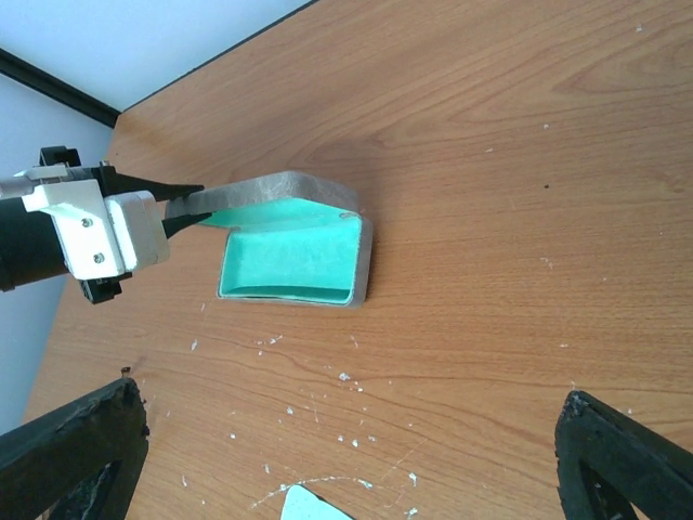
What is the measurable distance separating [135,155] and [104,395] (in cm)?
67.9

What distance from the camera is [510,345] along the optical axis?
0.760ft

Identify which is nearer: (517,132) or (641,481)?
(641,481)

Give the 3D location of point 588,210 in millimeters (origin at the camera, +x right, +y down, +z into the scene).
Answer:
(130, -25, 226)

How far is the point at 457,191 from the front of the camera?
0.921 feet

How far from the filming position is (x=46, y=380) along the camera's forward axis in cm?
63.2

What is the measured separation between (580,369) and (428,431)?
0.091 metres

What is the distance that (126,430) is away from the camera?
87 millimetres

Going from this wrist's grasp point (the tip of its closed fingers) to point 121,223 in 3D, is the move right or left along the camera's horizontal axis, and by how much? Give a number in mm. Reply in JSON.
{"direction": "left", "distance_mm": 119}

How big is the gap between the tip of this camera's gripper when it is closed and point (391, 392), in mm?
183

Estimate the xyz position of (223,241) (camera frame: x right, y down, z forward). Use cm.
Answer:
(-12.6, -1.7, 43.7)

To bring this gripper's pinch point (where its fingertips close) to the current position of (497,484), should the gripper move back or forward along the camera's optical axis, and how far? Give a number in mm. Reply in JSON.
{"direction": "forward", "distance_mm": 120}

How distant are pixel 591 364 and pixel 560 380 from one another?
0.017 m

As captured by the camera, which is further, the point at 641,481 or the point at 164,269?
the point at 164,269

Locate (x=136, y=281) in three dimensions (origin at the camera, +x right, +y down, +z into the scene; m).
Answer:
(-0.266, 0.029, 0.537)

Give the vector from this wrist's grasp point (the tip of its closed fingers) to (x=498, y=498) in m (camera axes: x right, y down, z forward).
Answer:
(0.076, 0.090, 0.117)

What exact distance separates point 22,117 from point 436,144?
0.767 m

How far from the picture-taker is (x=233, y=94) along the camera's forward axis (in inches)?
20.39

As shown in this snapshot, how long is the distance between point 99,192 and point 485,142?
0.232 m

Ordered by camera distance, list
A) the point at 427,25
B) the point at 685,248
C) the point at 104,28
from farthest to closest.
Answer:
the point at 104,28, the point at 427,25, the point at 685,248

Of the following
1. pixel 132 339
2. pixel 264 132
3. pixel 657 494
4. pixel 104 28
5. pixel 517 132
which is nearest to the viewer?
pixel 657 494

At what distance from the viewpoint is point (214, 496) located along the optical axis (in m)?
0.339

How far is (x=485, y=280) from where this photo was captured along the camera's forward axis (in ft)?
0.823

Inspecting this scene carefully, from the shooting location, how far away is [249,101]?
48.9 cm

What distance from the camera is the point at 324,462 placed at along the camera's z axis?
0.934 ft

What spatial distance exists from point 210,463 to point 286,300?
0.159 meters

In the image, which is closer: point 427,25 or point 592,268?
point 592,268
